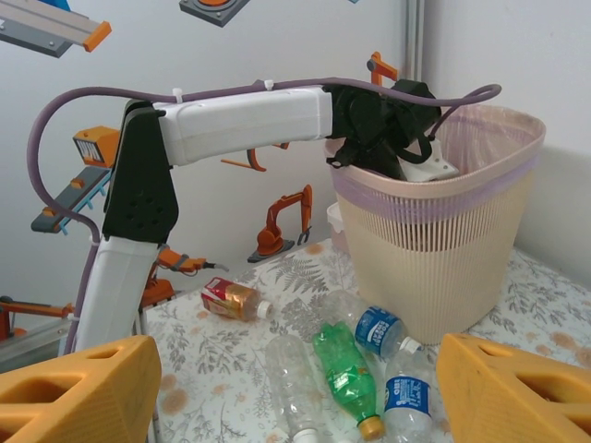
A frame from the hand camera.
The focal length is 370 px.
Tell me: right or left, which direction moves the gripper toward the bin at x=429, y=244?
right
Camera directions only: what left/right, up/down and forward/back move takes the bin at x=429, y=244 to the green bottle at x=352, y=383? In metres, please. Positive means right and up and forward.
(-0.090, -0.185, 0.031)
